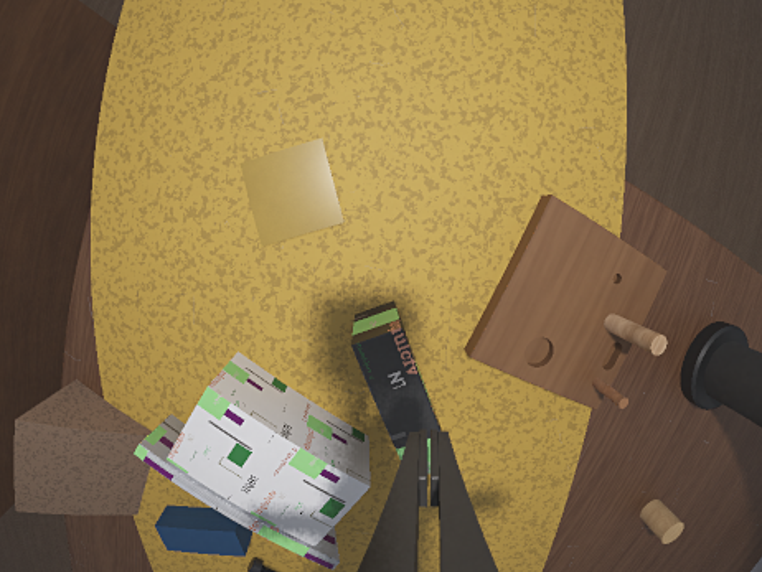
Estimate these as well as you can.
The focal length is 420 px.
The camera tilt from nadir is 10°.
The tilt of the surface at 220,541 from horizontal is 0°.
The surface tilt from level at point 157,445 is 79°.
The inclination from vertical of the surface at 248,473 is 90°.
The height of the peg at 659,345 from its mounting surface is 6 centimeters.
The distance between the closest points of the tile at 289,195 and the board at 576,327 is 12 centimeters.
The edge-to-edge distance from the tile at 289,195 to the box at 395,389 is 6 centimeters.
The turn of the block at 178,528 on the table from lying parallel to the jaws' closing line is 4°.
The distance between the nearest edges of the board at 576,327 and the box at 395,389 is 4 centimeters.
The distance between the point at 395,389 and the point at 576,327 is 15 centimeters.
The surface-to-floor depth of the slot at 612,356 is 1 centimeter.
